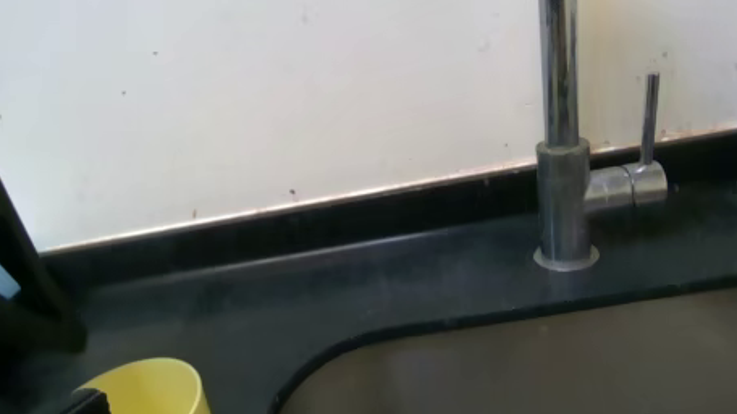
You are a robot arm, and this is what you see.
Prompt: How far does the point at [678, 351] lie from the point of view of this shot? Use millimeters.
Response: approx. 375 millimeters

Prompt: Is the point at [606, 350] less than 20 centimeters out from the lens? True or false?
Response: false

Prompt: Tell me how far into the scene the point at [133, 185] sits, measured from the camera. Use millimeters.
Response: approx. 518 millimeters

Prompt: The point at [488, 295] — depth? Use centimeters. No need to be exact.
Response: approx. 39 centimeters

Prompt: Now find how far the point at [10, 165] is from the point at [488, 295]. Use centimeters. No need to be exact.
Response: approx. 47 centimeters

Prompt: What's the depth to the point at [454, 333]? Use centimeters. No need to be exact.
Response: approx. 37 centimeters

